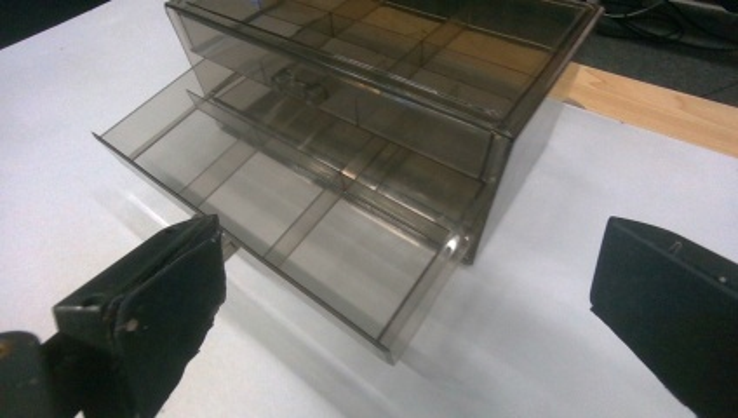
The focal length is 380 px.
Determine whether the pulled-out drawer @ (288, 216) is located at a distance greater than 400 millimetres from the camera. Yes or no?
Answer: No
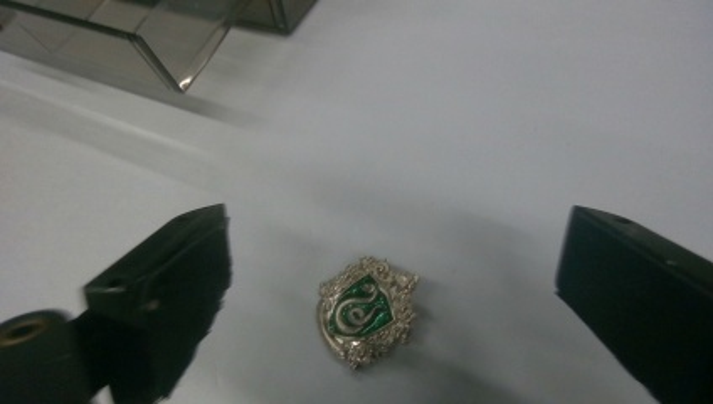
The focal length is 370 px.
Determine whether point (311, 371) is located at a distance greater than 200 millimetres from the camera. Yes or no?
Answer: No
